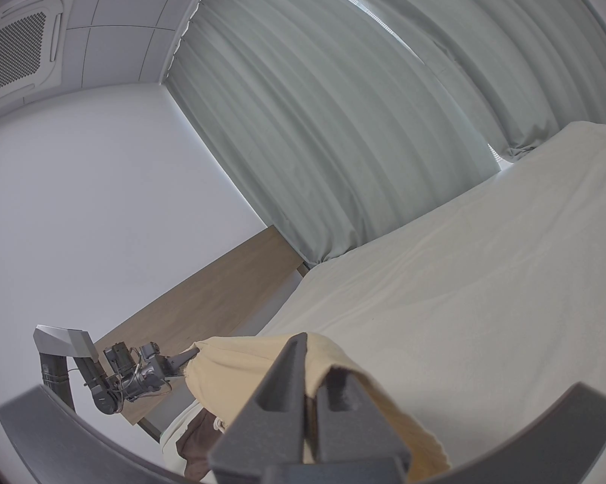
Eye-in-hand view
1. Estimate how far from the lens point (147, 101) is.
129.7 cm
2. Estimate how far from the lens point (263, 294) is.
124.7 cm
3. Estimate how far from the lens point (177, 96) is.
143.4 cm
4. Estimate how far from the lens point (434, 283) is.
48.1 cm
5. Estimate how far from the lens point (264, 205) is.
149.9 cm
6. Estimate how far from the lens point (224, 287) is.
111.6 cm
